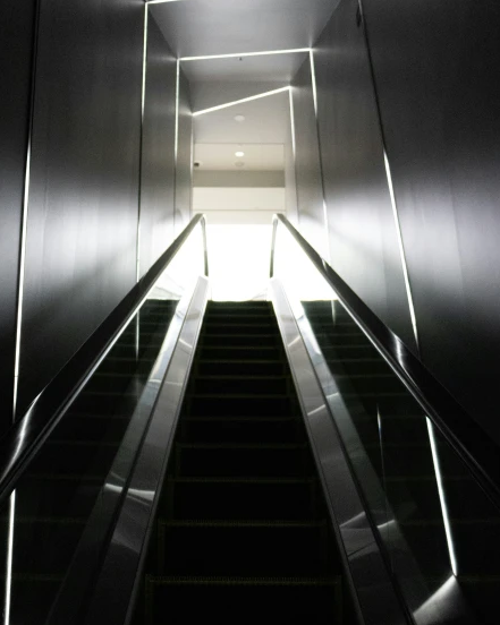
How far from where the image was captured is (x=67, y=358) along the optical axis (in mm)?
4045

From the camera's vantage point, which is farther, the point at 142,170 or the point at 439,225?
the point at 142,170

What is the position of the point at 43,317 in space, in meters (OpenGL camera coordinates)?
(-1.11, -0.03, -3.68)

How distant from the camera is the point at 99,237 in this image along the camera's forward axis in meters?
4.88

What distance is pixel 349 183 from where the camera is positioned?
6348 mm

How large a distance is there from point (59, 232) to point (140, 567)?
2.05m

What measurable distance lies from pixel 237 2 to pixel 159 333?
3.78 m

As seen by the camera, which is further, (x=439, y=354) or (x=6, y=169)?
(x=439, y=354)

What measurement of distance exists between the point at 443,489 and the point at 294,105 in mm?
7730

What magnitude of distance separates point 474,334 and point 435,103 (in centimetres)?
146

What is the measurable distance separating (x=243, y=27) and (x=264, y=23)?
0.84 ft

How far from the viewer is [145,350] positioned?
13.7 ft

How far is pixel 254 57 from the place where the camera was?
8.34 meters

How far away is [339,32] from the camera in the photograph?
22.4 feet

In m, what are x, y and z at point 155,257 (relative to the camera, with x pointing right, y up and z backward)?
(-0.97, 0.56, -7.08)

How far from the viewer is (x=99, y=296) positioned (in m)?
4.84

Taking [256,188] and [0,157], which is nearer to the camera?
[0,157]

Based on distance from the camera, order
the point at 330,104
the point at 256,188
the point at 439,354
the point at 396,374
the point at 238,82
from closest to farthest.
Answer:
the point at 396,374, the point at 439,354, the point at 330,104, the point at 238,82, the point at 256,188

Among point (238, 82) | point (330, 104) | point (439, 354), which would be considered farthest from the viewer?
point (238, 82)

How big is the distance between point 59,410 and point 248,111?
8.46 m

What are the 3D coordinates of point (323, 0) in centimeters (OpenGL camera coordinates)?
(72, 306, -678)

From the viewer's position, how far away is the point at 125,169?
18.6 ft

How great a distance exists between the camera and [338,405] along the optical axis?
397 cm
